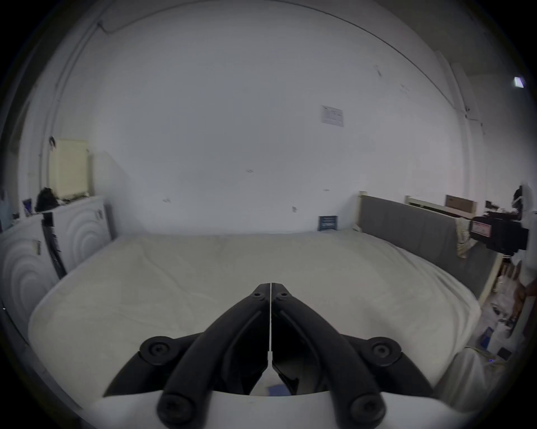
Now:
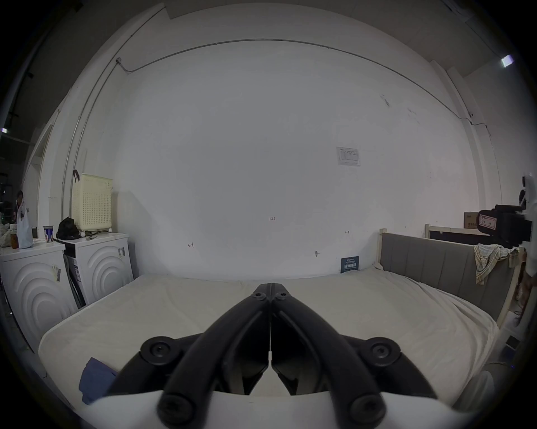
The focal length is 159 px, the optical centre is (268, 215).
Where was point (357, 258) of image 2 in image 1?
[335, 218]
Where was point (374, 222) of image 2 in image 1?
[354, 184]
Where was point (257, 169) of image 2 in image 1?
[236, 120]
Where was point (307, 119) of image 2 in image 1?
[293, 76]
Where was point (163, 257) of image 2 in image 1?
[139, 215]
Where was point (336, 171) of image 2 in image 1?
[318, 128]
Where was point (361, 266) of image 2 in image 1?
[339, 226]
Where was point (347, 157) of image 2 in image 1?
[331, 117]
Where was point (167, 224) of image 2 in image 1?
[142, 180]
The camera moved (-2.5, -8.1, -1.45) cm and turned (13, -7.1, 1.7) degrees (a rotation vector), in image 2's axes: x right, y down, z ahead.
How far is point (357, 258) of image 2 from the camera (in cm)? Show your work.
Match in image 1: (335, 218)
Lens distortion: too large to triangulate
Depth by eye ≈ 119.7 cm
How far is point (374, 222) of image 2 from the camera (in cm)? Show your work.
Match in image 1: (354, 184)
Lens distortion: too large to triangulate
Depth by eye ≈ 120.9 cm
